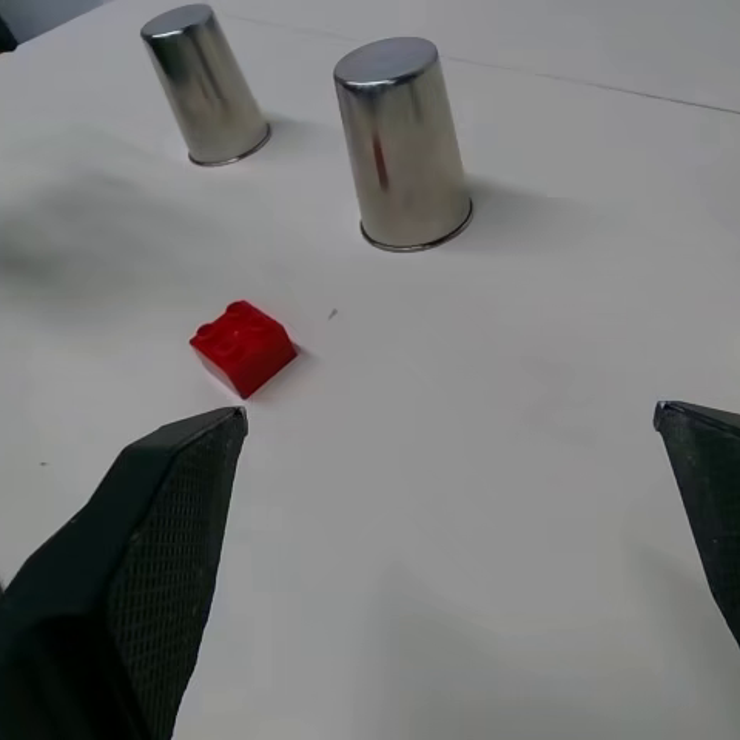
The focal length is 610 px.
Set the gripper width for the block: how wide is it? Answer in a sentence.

I'd estimate 0.033 m.

